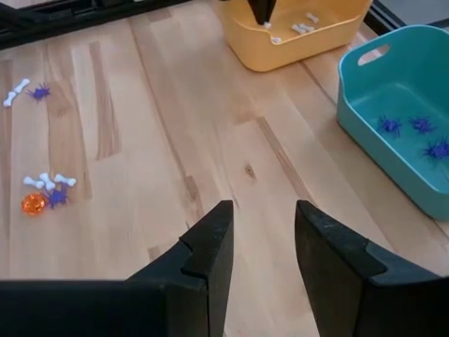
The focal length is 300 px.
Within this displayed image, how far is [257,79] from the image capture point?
0.416 metres

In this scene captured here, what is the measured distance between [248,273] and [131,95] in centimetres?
28.5

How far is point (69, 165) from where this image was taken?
365 mm

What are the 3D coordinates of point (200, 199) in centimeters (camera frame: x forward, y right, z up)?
(32.7, -2.5, -3.3)

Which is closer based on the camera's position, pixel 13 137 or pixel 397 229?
pixel 397 229

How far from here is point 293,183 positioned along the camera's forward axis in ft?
1.074

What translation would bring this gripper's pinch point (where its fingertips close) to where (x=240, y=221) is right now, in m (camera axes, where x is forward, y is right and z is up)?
(0.202, 0.001, -0.036)

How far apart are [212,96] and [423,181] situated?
0.265 m

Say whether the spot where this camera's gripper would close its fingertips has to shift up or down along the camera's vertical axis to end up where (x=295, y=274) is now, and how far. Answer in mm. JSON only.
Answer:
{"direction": "down", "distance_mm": 80}

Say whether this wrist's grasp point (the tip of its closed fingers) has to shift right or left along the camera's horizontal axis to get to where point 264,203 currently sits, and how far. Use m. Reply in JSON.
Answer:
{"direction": "right", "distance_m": 0.026}

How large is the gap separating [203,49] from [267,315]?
1.226 ft

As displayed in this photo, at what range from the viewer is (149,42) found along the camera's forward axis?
480 millimetres

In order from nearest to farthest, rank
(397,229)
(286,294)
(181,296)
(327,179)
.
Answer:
1. (181,296)
2. (286,294)
3. (397,229)
4. (327,179)

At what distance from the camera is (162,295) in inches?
1.36

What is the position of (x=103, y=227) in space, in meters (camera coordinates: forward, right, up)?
(0.319, -0.124, -0.061)

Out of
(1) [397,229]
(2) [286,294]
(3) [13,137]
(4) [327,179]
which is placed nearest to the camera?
(2) [286,294]

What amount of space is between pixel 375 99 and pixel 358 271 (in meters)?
0.369

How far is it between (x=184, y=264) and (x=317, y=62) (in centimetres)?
42.6

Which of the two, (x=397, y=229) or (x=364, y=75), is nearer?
(x=397, y=229)

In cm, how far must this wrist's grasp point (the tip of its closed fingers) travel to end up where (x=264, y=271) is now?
19.1

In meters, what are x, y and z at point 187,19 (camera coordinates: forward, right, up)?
(0.505, -0.061, 0.247)

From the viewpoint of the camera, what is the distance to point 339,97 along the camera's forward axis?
1.058 ft

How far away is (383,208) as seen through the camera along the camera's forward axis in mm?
302

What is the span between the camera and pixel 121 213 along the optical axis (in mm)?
326

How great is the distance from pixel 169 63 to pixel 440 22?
81.56 inches

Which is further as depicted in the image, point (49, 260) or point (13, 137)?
point (13, 137)

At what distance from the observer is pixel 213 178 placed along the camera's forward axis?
33.9 cm
